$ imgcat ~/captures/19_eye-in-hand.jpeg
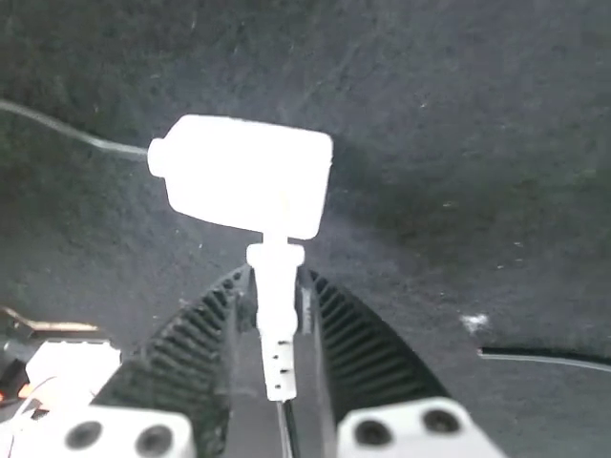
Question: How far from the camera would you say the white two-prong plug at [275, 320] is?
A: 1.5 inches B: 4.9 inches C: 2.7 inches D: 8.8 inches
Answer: B

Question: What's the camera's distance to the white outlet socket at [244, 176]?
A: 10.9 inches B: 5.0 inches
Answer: B

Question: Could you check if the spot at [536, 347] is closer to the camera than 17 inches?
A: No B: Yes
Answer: B

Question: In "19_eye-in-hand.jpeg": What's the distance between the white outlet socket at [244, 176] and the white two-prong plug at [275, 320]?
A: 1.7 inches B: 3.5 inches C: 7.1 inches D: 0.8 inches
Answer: A

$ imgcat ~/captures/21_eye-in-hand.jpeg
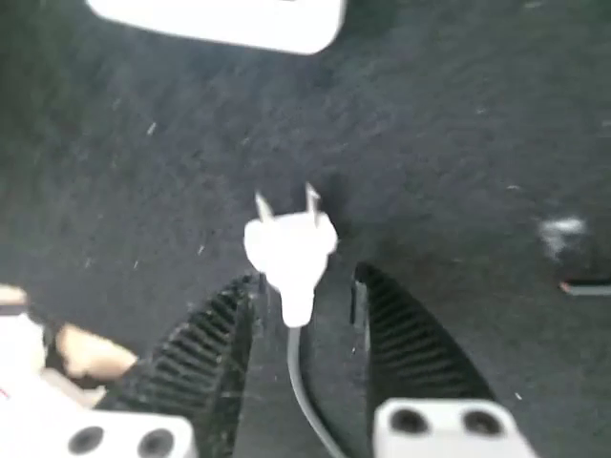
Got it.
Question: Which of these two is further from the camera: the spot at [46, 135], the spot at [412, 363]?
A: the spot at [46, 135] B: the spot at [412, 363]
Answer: A

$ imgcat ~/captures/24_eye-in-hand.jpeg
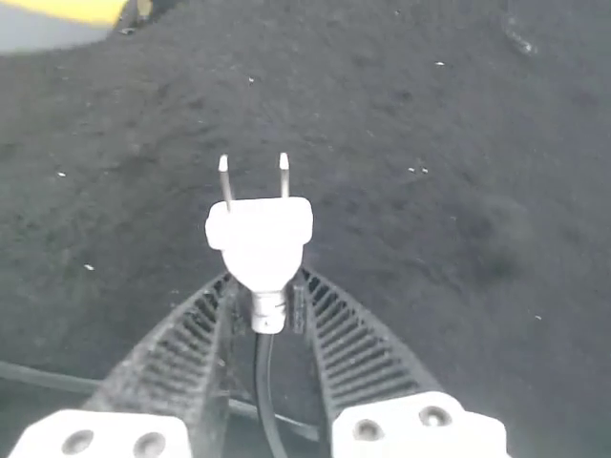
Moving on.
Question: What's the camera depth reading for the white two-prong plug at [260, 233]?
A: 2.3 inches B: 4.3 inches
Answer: B

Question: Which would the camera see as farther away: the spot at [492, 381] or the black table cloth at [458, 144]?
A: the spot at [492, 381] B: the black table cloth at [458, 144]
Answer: B

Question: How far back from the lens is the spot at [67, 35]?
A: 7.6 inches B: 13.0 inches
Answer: A

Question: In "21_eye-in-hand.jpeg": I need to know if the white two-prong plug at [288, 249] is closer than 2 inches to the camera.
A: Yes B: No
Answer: B

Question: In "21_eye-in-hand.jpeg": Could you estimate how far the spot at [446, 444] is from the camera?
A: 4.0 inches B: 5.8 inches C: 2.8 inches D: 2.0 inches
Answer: C

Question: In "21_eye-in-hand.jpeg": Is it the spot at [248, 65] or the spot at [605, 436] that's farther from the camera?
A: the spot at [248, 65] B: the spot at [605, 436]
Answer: B

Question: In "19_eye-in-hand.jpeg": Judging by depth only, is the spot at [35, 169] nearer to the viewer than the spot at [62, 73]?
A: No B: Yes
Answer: A

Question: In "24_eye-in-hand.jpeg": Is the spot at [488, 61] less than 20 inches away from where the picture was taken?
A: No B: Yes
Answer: B

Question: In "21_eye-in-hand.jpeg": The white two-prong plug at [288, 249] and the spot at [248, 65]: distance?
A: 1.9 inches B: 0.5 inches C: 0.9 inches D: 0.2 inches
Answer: A

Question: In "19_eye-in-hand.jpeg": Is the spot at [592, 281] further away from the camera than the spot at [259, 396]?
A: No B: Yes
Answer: A

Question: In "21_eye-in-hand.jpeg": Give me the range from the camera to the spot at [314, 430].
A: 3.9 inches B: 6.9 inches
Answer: B

